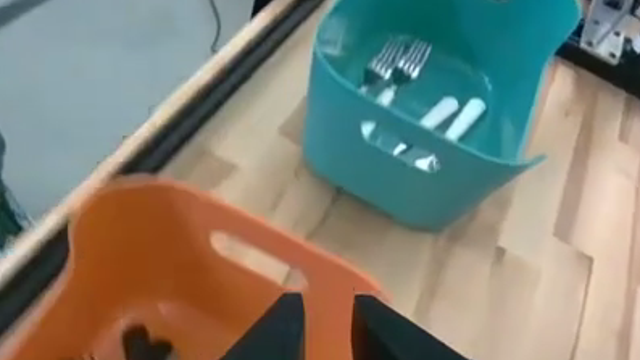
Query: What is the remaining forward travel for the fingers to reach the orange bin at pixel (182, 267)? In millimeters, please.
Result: roughly 205 millimeters
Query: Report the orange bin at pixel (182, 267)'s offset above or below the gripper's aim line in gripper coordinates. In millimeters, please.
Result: 82 millimeters down
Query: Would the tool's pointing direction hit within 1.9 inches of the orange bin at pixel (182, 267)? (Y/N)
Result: N
